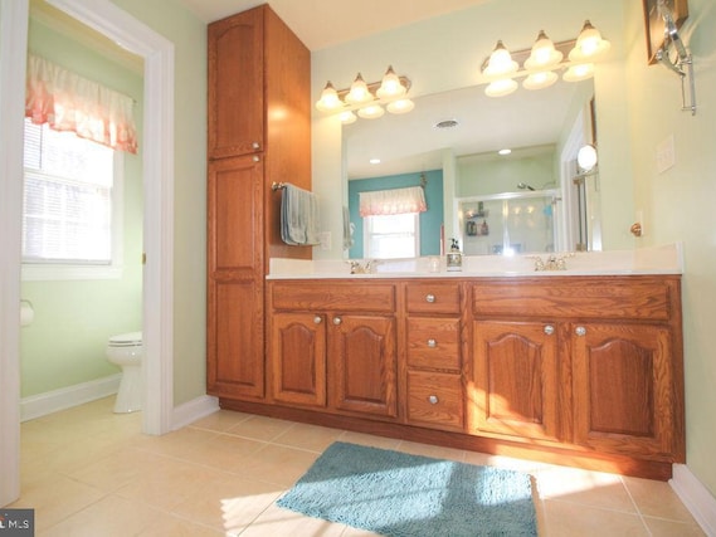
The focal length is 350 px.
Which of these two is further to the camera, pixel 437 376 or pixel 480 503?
pixel 437 376

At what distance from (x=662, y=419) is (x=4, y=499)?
2.45m

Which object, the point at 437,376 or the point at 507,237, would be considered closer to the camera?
the point at 437,376

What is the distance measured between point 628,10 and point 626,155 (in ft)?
2.32

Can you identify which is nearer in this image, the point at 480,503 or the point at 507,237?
the point at 480,503

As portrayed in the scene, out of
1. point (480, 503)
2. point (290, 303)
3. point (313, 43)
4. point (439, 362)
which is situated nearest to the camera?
point (480, 503)

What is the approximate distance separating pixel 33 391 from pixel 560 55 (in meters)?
3.66

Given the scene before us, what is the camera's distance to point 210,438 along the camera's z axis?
1839 mm

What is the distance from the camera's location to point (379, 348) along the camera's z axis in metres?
1.80

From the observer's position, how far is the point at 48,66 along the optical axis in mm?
2206

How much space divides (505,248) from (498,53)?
3.57ft

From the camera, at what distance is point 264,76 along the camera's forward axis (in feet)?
6.97

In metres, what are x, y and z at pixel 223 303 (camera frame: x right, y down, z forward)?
(-0.85, 0.22, 2.18)

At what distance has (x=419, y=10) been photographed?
218 centimetres

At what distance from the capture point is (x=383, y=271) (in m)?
2.33

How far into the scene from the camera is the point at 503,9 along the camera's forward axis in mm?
2071

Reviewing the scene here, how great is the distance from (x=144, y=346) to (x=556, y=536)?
2.02 m

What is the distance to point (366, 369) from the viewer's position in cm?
182

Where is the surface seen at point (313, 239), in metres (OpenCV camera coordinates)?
(-0.30, -0.19, 2.34)

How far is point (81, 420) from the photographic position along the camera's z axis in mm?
2073

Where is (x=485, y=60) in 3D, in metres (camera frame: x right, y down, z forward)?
(0.75, -1.23, 2.11)

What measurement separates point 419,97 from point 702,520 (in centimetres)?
233

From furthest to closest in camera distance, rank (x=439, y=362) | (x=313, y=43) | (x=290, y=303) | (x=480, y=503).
1. (x=313, y=43)
2. (x=290, y=303)
3. (x=439, y=362)
4. (x=480, y=503)
